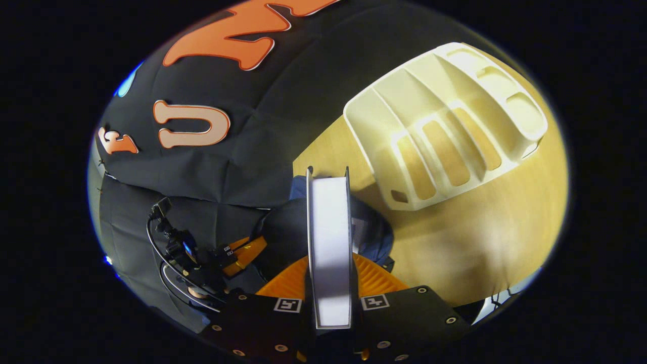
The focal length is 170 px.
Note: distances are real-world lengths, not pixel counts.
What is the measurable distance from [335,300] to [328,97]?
55.4 centimetres

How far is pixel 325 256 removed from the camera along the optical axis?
0.372 ft

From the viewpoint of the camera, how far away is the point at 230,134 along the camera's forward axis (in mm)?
474

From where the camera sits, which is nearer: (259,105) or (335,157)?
(259,105)

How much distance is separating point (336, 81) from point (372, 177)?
1.122ft

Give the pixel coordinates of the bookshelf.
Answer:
[444, 126]

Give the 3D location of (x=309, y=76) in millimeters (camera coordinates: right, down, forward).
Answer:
(-29, -366, 330)

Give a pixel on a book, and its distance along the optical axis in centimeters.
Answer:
(329,242), 11.5 centimeters

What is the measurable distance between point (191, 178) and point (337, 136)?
69.9 cm

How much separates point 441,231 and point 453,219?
43 millimetres

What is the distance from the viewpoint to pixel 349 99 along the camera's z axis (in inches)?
18.24

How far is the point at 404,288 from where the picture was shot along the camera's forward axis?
0.253ft

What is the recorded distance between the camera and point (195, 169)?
0.60 metres

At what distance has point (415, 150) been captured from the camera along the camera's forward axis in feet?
1.16

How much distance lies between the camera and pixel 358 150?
49.3 cm

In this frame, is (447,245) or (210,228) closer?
(447,245)

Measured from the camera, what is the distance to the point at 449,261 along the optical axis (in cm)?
27.0

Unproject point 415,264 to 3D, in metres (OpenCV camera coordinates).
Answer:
(0.240, 0.190, 0.336)

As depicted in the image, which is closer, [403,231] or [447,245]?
[447,245]
